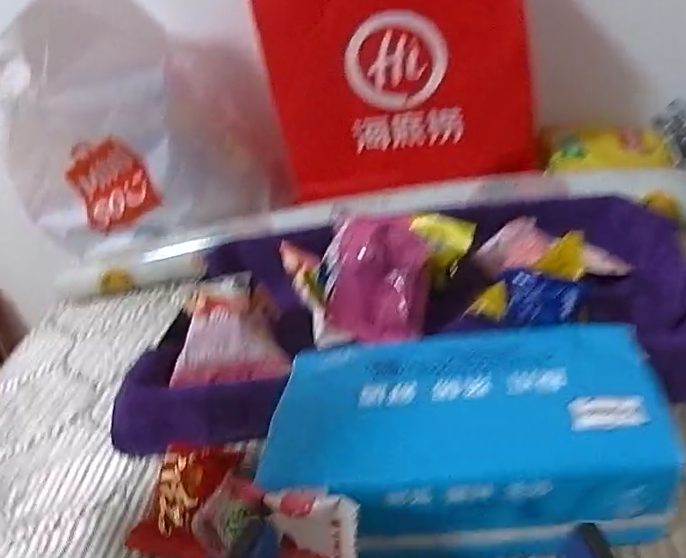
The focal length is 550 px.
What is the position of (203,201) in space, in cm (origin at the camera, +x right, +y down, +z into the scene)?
(-13.2, -7.5, 50.9)

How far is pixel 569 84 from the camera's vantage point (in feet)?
1.739

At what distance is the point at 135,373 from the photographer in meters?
0.313

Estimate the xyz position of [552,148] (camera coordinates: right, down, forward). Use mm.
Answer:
(194, -131, 494)

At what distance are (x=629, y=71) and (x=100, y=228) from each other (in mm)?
567

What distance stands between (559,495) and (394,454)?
0.196ft

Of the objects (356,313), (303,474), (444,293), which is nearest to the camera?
(303,474)

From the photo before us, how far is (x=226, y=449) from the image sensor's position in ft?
0.868

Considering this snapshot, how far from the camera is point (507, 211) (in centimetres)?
42.4

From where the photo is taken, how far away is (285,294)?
424 millimetres

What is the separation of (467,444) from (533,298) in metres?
0.109

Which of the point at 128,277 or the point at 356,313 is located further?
the point at 128,277

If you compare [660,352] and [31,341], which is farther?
[31,341]

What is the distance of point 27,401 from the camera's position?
0.402 metres

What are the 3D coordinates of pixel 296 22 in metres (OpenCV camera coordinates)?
(-0.046, -0.225, 0.445)

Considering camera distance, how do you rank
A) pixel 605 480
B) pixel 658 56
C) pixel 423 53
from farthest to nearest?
pixel 658 56
pixel 423 53
pixel 605 480

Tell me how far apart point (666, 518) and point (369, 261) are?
8.50 inches

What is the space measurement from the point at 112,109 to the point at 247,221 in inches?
6.56

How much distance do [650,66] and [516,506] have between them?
0.525 m

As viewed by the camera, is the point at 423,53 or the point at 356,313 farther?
the point at 423,53

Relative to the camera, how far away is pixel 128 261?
0.508 metres

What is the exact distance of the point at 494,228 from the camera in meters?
0.425

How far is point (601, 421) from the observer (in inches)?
6.82
